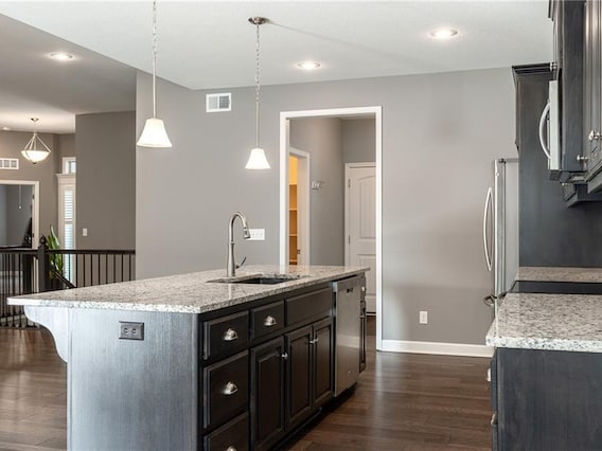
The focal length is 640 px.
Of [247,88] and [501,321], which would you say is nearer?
[501,321]

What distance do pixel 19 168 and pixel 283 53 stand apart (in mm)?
7886

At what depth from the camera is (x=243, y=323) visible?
282 cm

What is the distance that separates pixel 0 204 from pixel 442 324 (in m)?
9.04

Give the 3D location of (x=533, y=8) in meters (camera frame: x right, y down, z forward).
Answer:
(1.49, -1.39, 4.08)

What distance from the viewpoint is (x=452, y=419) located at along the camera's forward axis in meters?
3.81

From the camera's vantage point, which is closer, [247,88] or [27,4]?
[27,4]

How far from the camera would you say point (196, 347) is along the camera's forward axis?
8.05ft

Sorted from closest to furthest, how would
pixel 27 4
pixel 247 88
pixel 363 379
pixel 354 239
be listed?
pixel 27 4 → pixel 363 379 → pixel 247 88 → pixel 354 239

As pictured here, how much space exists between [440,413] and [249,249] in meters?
3.06

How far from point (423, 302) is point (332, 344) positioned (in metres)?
2.11

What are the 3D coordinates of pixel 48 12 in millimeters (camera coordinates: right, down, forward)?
(-1672, -1413, 4269)

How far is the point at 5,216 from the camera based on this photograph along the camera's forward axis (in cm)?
1177

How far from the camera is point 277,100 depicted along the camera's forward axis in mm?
6369

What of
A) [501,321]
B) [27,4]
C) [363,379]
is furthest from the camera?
[363,379]

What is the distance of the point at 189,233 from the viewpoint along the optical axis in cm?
669

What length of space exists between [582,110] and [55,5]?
336cm

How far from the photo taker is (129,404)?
2.54 m

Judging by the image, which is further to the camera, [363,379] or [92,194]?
[92,194]

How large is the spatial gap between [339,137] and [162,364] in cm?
664

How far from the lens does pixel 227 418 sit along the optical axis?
2659 millimetres

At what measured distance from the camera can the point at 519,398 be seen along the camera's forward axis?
1514mm

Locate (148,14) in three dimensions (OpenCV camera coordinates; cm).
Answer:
(-101, -140, 427)
